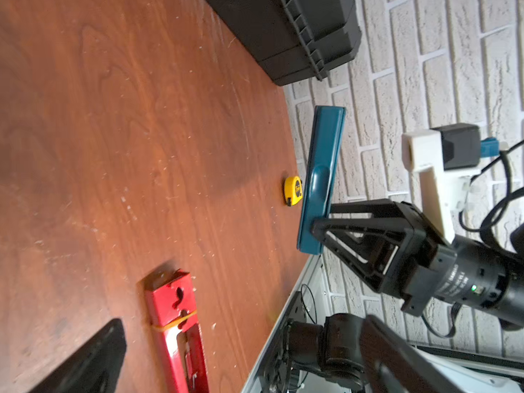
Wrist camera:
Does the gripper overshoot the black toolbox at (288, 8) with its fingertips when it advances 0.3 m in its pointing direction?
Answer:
no
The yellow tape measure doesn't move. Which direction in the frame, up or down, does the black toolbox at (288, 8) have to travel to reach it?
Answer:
down
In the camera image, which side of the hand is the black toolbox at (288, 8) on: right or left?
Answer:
right
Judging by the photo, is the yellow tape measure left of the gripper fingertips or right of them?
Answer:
right
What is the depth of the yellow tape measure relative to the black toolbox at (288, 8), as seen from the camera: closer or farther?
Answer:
farther
